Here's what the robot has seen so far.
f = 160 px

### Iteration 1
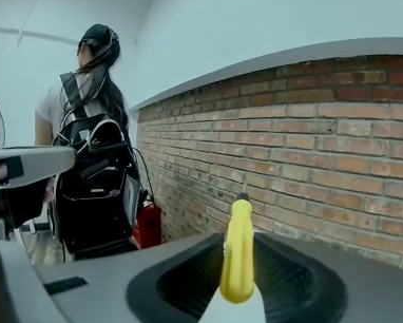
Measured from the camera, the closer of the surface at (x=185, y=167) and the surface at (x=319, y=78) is the surface at (x=319, y=78).
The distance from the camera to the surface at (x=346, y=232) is 35.6cm.
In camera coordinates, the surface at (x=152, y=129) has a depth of 150.2cm.
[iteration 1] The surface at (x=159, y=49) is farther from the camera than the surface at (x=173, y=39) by 17.5cm.

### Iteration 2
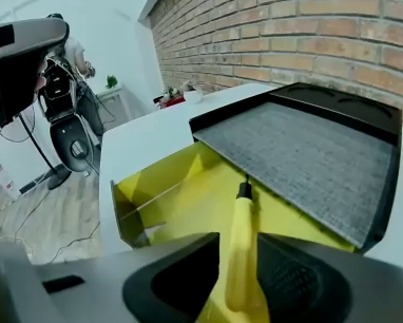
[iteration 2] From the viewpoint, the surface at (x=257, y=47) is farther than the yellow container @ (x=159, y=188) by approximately 30.6cm.
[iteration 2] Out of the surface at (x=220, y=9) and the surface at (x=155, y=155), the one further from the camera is the surface at (x=220, y=9).
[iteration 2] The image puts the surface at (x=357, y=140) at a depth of 11.6cm.
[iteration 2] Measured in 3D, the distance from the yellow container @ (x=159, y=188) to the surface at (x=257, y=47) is 62.0cm.
